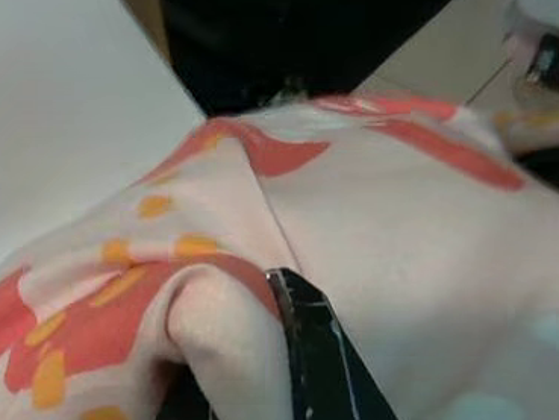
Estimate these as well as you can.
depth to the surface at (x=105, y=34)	51.7 cm.
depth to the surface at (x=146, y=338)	7.8 cm.
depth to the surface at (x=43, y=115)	51.1 cm.
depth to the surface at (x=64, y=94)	51.6 cm.
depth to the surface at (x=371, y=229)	12.5 cm.
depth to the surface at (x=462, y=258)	11.8 cm.
